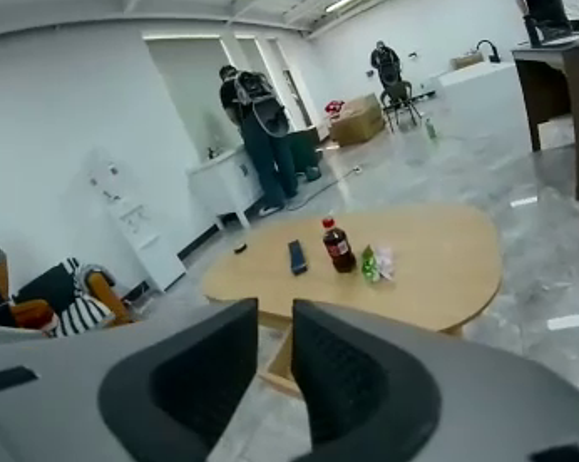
Query: Is the table seen at (x=424, y=258) further back in the scene than point (x=111, y=208)?
Result: No
Query: For point (x=434, y=2) and point (x=151, y=116), whose distance to the camera is larger? Reply in plain English.
Result: Checking point (x=434, y=2) against point (x=151, y=116), the farther from the camera turns out to be point (x=434, y=2).
Query: What's the straight distance from point (x=111, y=208) over to the table seen at (x=424, y=258), in m? Reply in plain English.
Result: Point (x=111, y=208) and the table seen at (x=424, y=258) are 2.13 m apart.
Query: What's the camera depth reading for point (x=241, y=59), in m? Reply in plain English.
Result: The camera sees point (x=241, y=59) at a depth of 3.54 m.
Query: Tell me if point (x=154, y=72) is farther away than point (x=194, y=285).
Result: Yes
Query: Straight-line distance, point (x=405, y=128) to point (x=194, y=285), in m? Reply in plain English.
Result: Between point (x=405, y=128) and point (x=194, y=285), the distance is 3.59 m.
Query: how far away is point (x=405, y=128) from the camera in this shot
(Unit: m) Reply in plain English.
Result: From the viewpoint of this photo, point (x=405, y=128) is 3.50 m away.
